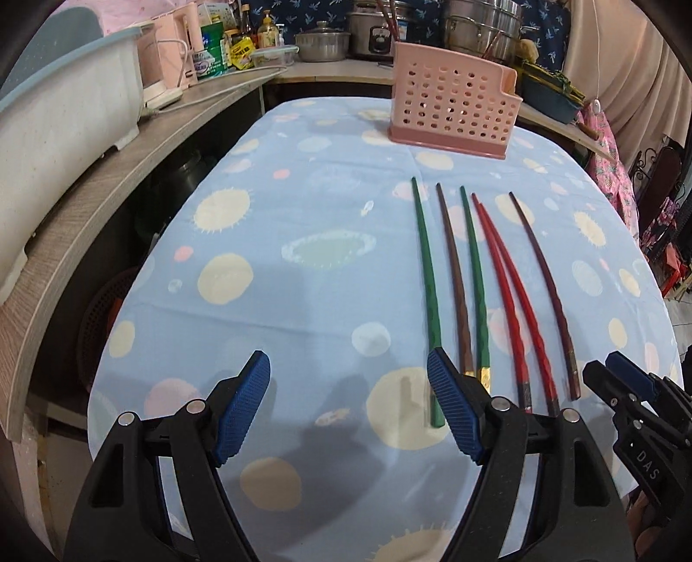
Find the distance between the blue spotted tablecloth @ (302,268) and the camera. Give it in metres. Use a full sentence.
The distance from the camera to the blue spotted tablecloth @ (302,268) is 0.198 m.
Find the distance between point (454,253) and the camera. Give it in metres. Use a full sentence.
The distance from the camera to point (454,253) is 0.206 m.
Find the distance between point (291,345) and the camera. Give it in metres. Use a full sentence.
The distance from the camera to point (291,345) is 0.162 m.
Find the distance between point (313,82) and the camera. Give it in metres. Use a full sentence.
The distance from the camera to point (313,82) is 0.517 m.
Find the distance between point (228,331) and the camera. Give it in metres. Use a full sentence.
The distance from the camera to point (228,331) is 0.166 m.
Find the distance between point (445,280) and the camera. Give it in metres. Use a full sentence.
The distance from the camera to point (445,280) is 0.192 m.
